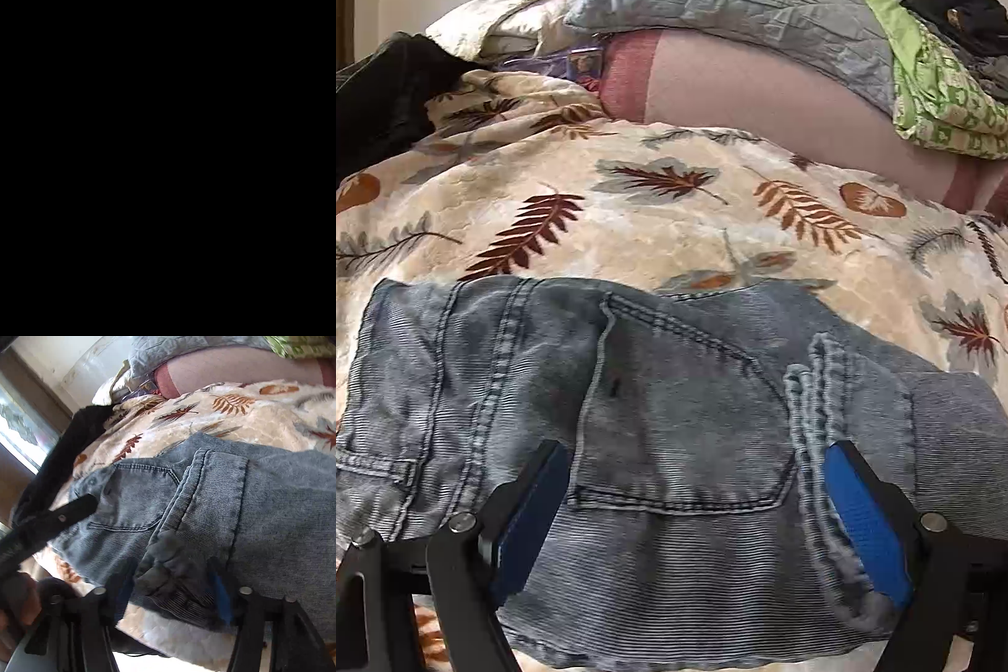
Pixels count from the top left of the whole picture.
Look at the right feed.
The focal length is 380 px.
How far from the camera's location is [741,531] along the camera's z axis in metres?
0.158

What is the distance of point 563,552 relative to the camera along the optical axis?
12.5cm

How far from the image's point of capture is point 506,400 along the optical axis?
0.158 m

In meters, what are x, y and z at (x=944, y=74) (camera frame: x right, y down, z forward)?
(0.442, -0.443, 0.393)

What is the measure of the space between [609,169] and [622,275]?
0.196 metres

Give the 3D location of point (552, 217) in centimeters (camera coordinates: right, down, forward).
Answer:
(-11.1, -10.9, 32.7)

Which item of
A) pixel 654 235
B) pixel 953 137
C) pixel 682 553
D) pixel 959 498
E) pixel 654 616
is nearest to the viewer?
pixel 654 616

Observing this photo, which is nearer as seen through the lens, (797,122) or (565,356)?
(565,356)

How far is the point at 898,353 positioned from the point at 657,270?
7.87 inches

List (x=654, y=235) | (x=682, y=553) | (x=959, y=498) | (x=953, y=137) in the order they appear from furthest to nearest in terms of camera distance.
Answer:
(x=953, y=137) → (x=654, y=235) → (x=959, y=498) → (x=682, y=553)

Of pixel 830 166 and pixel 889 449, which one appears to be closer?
pixel 889 449

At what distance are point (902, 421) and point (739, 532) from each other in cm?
12.7

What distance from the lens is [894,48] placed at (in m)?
0.431

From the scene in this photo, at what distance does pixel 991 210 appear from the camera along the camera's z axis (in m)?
0.598

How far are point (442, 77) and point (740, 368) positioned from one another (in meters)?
0.742

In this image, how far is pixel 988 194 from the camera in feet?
1.936

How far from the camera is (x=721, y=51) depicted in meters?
0.516

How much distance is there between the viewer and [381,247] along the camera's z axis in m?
0.261

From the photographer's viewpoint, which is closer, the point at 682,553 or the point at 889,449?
the point at 682,553

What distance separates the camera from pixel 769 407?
0.686 feet

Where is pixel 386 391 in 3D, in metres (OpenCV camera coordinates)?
(-0.148, 0.027, 0.154)

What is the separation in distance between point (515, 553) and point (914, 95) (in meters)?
0.747

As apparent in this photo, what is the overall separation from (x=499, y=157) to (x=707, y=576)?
0.437m
